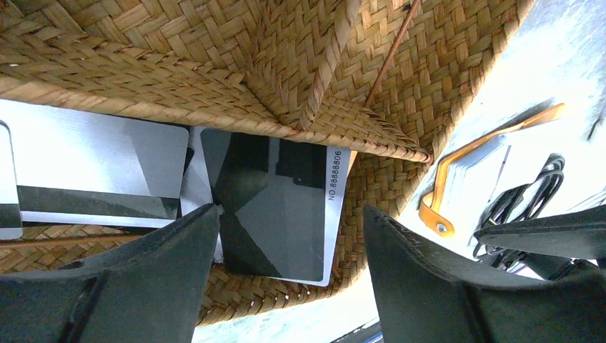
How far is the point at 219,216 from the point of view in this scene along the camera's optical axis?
151 mm

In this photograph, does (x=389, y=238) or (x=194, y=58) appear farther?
(x=194, y=58)

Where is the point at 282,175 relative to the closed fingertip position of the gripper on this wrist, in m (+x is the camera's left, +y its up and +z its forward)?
(0.003, 0.017, -0.008)

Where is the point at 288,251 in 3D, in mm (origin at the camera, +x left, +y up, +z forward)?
(7, -41, 163)

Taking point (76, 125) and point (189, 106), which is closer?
point (189, 106)

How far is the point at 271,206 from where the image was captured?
0.15 meters

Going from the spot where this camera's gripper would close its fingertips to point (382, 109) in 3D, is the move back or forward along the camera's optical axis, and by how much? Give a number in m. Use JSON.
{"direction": "forward", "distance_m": 0.038}

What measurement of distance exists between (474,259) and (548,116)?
0.24 meters

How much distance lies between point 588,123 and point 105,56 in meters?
0.54

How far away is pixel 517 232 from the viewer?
0.14 metres

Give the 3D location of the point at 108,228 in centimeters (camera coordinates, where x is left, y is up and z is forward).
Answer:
(10.1, -2.9, 15.9)

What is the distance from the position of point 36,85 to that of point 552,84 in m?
0.39

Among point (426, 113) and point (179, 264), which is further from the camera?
point (426, 113)

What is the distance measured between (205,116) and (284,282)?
125 millimetres

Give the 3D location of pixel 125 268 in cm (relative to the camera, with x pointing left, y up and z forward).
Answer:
(4.2, -2.3, 7.3)

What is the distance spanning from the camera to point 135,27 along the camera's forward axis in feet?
0.38

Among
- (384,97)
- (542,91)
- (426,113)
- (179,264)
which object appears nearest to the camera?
(179,264)

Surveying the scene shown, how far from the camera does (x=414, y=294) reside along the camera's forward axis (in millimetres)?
82

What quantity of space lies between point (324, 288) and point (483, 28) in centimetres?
16.1

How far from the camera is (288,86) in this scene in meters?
0.11

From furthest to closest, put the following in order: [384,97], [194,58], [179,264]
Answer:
[384,97] > [194,58] > [179,264]

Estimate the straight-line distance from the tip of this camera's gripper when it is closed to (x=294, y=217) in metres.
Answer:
0.006

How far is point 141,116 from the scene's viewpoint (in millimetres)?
79

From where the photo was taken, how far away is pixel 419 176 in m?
0.16

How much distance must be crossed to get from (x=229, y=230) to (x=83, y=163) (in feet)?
0.23

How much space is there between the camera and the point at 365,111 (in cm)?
18.3

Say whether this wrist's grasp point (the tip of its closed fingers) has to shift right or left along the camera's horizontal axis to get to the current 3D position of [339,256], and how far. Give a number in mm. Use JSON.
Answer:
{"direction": "right", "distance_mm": 31}
